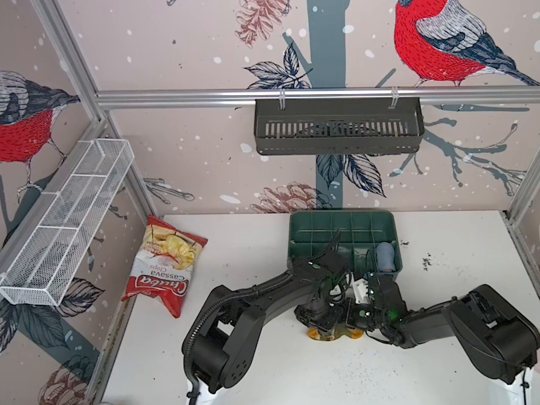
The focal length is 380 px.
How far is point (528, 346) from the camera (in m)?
0.56
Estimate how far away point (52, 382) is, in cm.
81.3
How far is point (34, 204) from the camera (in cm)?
75.3
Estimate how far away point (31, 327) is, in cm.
75.6
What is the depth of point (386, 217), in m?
1.12
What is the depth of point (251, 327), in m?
0.54
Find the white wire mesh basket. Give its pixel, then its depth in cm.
(39, 271), 70.6 cm
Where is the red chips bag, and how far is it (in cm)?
(167, 254), 105.2 cm
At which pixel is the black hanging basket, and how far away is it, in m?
(282, 129), 0.947 m
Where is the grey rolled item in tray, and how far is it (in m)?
(385, 253), 1.040 m
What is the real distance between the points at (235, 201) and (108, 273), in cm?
43.0
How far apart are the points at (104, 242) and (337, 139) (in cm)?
69.5
